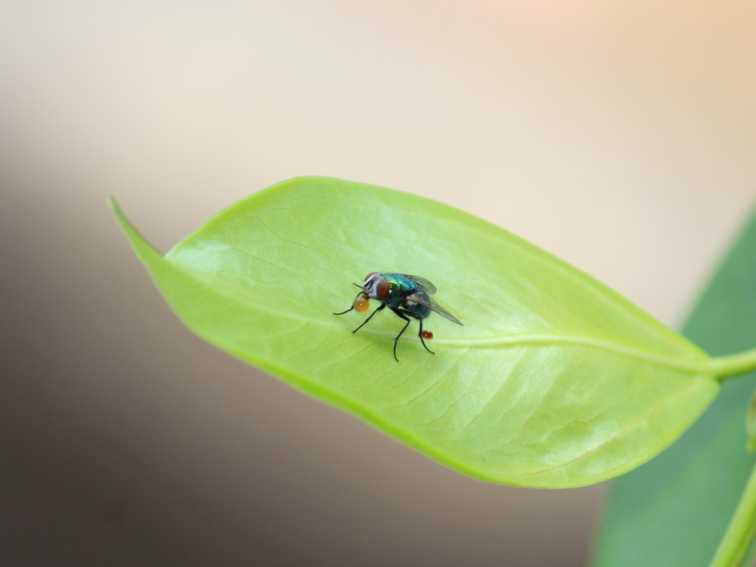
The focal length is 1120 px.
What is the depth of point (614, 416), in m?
0.079
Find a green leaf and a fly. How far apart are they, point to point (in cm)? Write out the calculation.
Green leaf: pixel (484, 372), depth ≈ 7.7 cm
Fly: pixel (400, 301), depth ≈ 9.0 cm
Difference in the image plane ≈ 0.7 cm
Depth difference = 9.0 - 7.7 = 1.3 cm
Distance = √(difference in the image plane² + depth difference²) = √(0.7² + 1.3²) = 1.5 cm
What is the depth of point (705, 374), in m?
0.083
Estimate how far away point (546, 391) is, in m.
0.078
